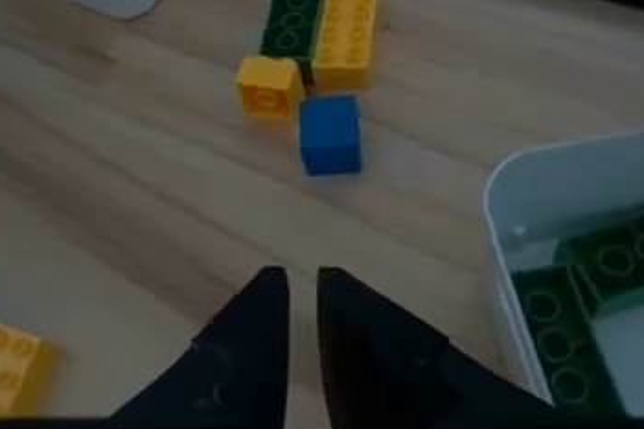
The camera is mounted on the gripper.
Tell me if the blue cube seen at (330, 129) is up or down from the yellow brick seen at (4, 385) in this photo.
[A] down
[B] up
[B]
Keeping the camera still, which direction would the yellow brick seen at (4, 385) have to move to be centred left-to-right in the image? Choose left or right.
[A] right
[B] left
[A]
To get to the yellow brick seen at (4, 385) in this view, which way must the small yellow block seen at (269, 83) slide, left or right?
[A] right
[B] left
[B]
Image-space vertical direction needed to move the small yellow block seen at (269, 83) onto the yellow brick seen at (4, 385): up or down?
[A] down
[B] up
[A]
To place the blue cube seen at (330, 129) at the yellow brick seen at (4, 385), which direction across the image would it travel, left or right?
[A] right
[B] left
[B]
